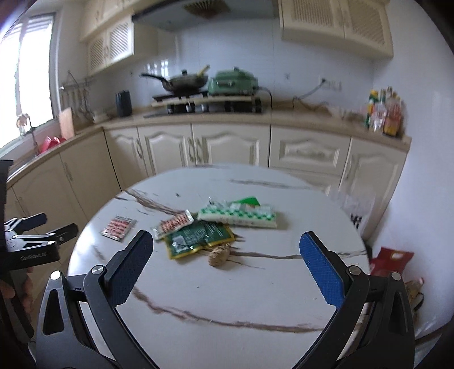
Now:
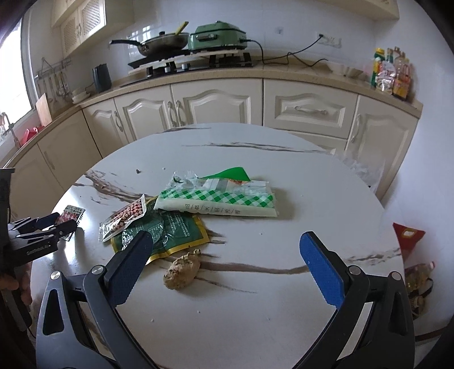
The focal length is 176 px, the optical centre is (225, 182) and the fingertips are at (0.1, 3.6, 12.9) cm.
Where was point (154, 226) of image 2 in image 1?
[198, 230]
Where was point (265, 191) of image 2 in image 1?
[269, 212]
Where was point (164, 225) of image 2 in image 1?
[205, 230]
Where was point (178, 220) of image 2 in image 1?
[214, 227]
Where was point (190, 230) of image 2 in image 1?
[222, 233]
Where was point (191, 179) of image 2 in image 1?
[221, 203]
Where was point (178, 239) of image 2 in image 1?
[215, 238]
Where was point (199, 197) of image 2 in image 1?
[228, 213]
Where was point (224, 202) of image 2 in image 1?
[244, 217]
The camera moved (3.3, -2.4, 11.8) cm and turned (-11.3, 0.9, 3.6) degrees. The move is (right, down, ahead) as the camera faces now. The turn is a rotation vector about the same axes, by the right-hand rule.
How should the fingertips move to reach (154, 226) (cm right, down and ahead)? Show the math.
In image 1: (198, 230)
Lens distortion: too large to triangulate
Depth ≈ 18.1 cm
Right of the camera ≈ -7.9 cm
Down from the camera ≈ 5.0 cm
From the fingertips = (right, down, depth) − fingertips = (-7.9, 5.0, 18.1) − (0.1, 3.6, 12.9) = (-8.0, 1.4, 5.2) cm
Would the fingertips close on that exact spot? no
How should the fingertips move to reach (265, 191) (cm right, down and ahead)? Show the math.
In image 1: (269, 212)
Lens distortion: small
With the camera's turn undone = (269, 212) rotated by (11.3, -0.9, -3.6) degrees = (266, 174)
Shift in y = 174 − 191 = -17 px
Pixels from centre = 174 − 182 = -8 px
Depth = (focal length × move down − pixels from centre × move ahead) ÷ shift = (176 × (-2.4) − (-8) × 11.8) ÷ (-17) = (-422.4 − (-94.4)) ÷ (-17) = -328 ÷ (-17) = 19.3 cm
Right of the camera = (x − centre x) × depth ÷ focal length = (265 − 225) × 19.3 ÷ 176 = 4.4 cm
Down from the camera = (y − centre y) × depth ÷ focal length = (191 − 182) × 19.3 ÷ 176 = 1.0 cm
From the fingertips = (right, down, depth) − fingertips = (4.4, 1.0, 19.3) − (0.1, 3.6, 12.9) = (4.3, -2.6, 6.4) cm
Would the fingertips close on that exact spot? no
